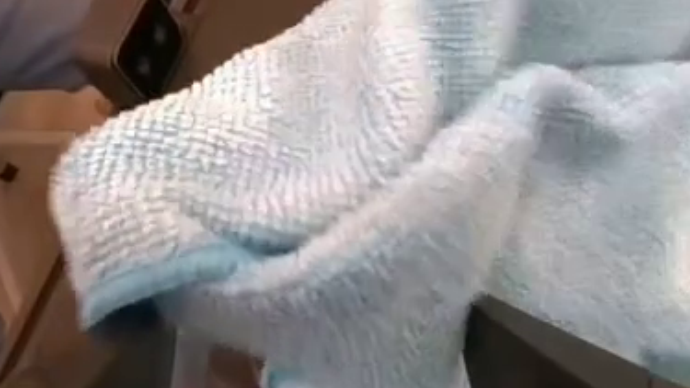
Along the camera's viewing axis, pixel <273, 214> is 9.3cm out.
As the crow flies, pixel <23, 74> to pixel <635, 236> is 72.0cm.
The distance of pixel <138, 2> from pixel <273, 214> is about 20.8cm.
Weighing pixel <639, 105> against pixel <138, 2> for camera distance, the nearer is pixel <639, 105>.
